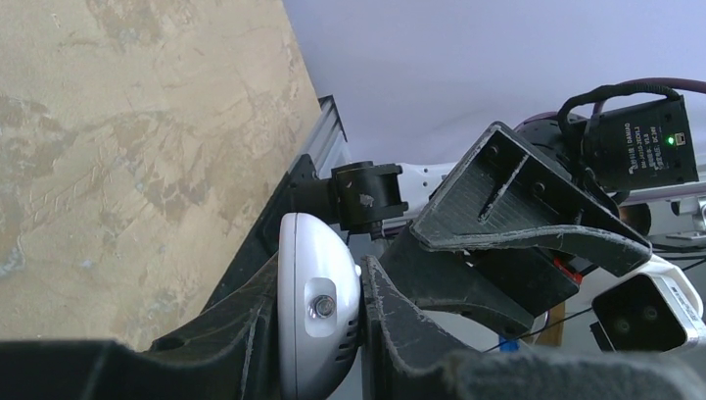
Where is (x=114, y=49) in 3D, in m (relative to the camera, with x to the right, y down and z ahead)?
(-0.190, -0.120, 0.329)

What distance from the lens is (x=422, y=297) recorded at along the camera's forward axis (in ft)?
0.767

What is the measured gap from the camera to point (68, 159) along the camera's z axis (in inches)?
10.96

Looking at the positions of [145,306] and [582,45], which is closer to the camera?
[145,306]

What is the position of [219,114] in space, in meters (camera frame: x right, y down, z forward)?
(-0.145, -0.093, 0.454)

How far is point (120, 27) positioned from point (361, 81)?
1.614ft

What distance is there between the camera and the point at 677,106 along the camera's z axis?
0.815 feet

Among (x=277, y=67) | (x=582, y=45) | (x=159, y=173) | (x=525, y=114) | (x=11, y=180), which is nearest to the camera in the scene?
(x=11, y=180)

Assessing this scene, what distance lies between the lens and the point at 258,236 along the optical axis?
19.28 inches

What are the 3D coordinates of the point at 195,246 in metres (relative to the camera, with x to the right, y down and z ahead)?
(-0.145, 0.043, 0.387)

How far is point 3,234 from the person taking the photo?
235 mm

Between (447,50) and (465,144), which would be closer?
(447,50)

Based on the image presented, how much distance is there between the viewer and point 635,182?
264mm

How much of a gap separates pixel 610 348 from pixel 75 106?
38.5 cm

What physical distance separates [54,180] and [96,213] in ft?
0.118

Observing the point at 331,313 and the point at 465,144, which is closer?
the point at 331,313

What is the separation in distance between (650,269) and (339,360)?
0.765 ft

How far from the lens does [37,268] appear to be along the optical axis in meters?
0.251

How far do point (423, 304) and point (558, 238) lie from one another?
0.078m

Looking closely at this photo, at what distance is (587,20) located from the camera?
671 mm

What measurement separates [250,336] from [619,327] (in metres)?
0.252

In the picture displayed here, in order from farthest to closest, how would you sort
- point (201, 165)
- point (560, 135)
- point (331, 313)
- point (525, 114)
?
point (525, 114), point (201, 165), point (560, 135), point (331, 313)

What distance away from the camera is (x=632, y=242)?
0.203m
